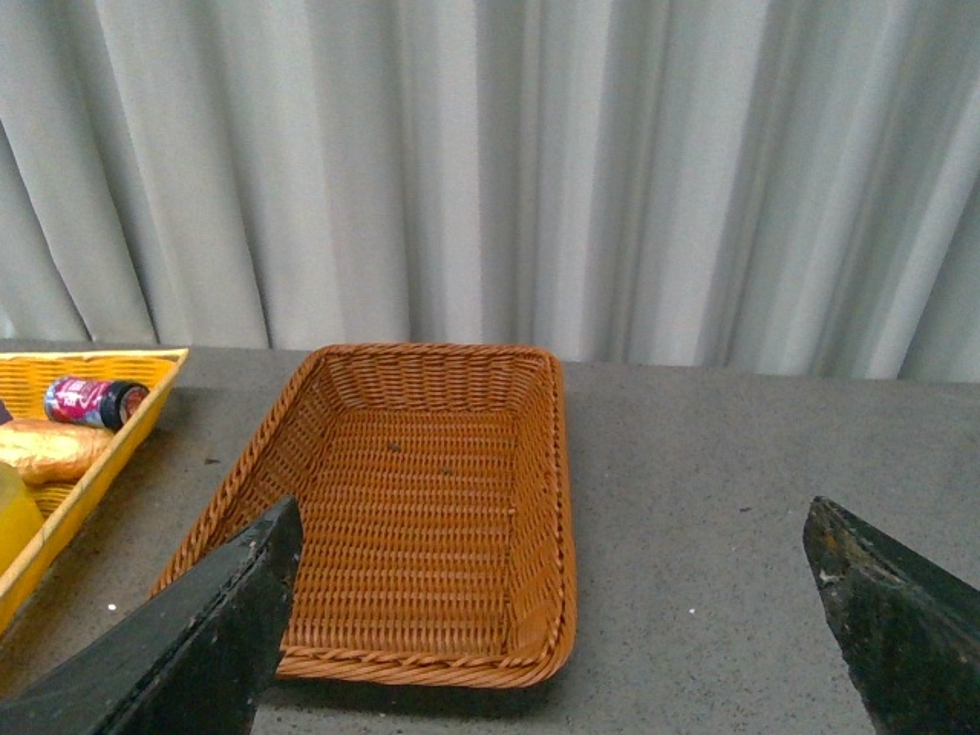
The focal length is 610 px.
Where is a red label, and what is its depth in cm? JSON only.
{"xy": [94, 403], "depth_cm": 55.8}
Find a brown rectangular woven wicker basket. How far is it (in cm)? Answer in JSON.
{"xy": [412, 506], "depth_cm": 48.7}
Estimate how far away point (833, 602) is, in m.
0.092
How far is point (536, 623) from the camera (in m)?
0.356
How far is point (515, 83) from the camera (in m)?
0.607
